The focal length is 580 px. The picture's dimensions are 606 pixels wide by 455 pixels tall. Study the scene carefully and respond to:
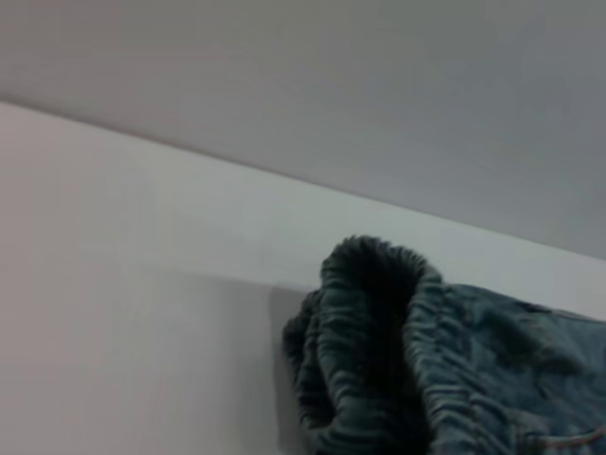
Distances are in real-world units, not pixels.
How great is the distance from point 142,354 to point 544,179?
324 millimetres

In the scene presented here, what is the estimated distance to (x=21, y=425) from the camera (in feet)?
0.701

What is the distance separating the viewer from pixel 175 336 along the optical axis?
268 millimetres

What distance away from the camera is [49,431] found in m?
0.216

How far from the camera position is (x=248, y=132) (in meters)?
0.365

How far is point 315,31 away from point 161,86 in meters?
0.093

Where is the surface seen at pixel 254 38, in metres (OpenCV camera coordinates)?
(-0.024, -0.106, 0.319)

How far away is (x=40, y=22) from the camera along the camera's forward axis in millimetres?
299

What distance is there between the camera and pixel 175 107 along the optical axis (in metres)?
0.344

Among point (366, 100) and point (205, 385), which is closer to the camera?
point (205, 385)

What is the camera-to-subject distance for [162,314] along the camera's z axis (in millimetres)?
274

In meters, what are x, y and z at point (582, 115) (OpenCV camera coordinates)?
(0.194, -0.078, 0.396)

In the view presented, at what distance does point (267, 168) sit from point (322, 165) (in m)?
0.037

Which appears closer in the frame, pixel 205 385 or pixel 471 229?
pixel 205 385

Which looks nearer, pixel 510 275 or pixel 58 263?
pixel 58 263

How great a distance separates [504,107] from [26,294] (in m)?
0.302

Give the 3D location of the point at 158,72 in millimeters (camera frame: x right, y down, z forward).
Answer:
(-78, -89, 327)

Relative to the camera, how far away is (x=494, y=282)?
416 millimetres

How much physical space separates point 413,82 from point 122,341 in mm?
226

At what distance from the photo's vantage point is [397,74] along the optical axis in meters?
0.348

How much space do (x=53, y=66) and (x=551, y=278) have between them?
15.05 inches
